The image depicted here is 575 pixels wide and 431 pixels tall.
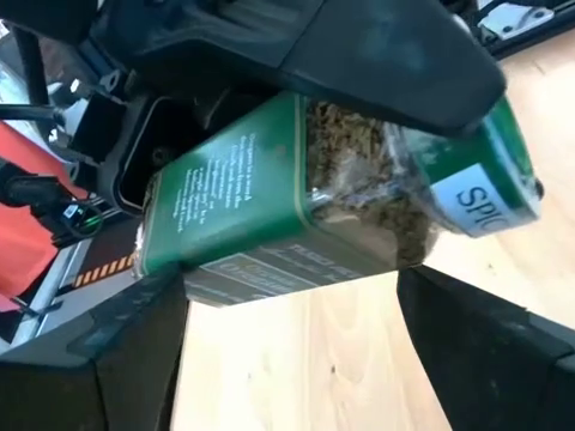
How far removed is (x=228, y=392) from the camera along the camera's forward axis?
0.31m

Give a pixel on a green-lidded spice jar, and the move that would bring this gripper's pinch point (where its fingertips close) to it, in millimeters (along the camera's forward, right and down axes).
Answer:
(331,196), offset (-34, 6, -22)

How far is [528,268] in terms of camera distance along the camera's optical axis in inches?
10.73

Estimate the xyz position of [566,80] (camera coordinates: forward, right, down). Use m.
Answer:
(0.369, 0.250, -0.122)

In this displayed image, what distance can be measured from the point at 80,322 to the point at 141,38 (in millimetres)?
60

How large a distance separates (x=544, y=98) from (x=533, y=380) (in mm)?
379

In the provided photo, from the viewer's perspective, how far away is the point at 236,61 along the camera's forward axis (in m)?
0.08

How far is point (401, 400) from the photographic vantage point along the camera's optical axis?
251mm

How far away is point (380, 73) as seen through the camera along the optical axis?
0.07m

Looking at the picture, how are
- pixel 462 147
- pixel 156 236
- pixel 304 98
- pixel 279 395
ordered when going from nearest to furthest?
pixel 462 147, pixel 304 98, pixel 156 236, pixel 279 395

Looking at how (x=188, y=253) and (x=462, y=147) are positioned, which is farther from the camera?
(x=188, y=253)

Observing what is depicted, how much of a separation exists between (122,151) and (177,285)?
0.205 feet

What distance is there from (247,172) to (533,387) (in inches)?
2.59

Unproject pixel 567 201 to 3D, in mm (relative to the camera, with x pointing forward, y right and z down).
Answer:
(292, 199, -10)

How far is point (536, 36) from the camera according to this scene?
0.41 meters

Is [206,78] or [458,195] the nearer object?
[458,195]

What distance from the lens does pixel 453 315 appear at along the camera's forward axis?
86 mm

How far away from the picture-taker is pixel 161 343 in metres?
0.08
